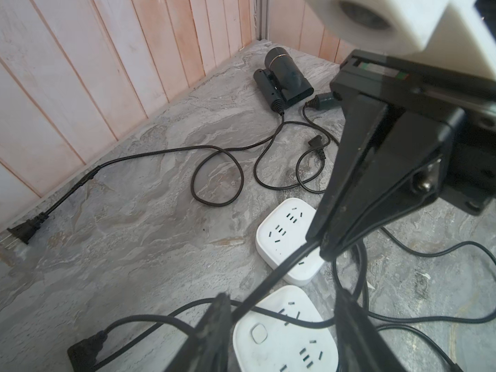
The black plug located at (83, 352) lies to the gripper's left.
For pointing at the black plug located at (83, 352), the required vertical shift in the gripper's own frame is down.
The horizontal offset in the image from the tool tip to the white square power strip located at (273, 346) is 0.010 metres to the left.
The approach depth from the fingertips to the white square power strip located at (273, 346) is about 0.079 metres.
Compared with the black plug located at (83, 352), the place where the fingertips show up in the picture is higher.
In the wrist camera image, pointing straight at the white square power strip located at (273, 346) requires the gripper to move down.
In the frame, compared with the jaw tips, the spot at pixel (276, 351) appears lower.
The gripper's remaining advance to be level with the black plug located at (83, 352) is 0.080 metres.
